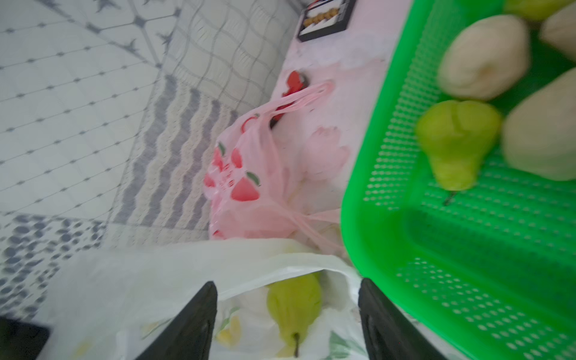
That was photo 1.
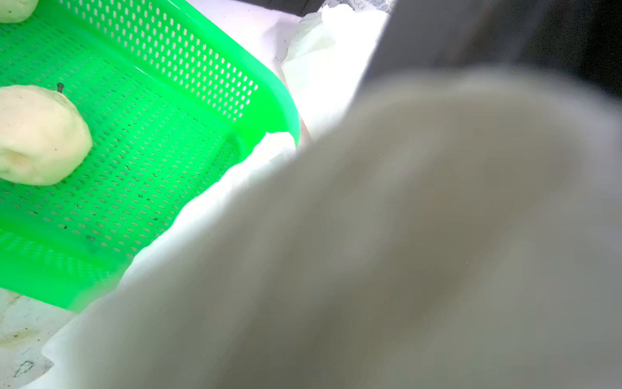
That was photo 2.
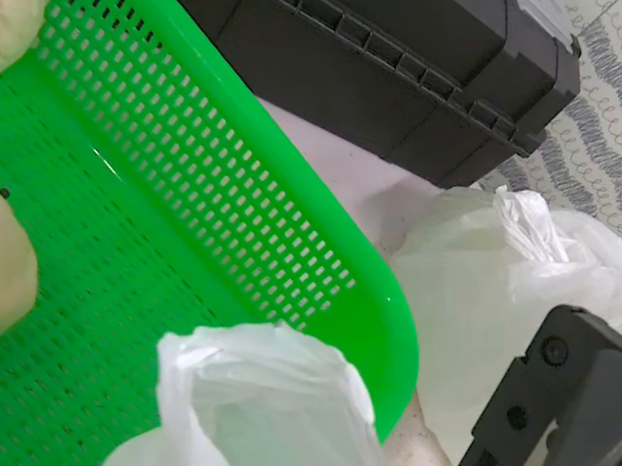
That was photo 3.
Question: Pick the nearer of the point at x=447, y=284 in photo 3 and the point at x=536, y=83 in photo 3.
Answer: point at x=447, y=284 in photo 3

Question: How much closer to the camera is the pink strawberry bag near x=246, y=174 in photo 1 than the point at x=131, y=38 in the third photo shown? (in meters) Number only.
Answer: 0.065

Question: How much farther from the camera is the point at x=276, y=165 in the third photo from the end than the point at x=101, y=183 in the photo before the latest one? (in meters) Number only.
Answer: 0.108

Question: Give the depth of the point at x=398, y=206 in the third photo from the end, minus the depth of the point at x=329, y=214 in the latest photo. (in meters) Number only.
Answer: -0.144

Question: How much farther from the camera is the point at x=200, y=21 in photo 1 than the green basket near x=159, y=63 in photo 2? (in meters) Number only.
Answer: 0.136

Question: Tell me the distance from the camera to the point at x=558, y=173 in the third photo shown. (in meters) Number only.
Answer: 0.749

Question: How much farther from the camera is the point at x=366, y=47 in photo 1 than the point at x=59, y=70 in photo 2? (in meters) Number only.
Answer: 0.076

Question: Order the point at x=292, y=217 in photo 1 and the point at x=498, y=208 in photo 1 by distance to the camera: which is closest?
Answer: point at x=498, y=208 in photo 1

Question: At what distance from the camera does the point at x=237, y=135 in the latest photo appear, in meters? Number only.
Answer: 0.415

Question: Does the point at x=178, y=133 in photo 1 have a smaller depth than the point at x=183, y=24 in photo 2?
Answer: no

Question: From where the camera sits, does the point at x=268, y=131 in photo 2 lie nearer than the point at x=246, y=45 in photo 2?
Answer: yes

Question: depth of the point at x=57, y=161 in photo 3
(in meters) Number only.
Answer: 0.435

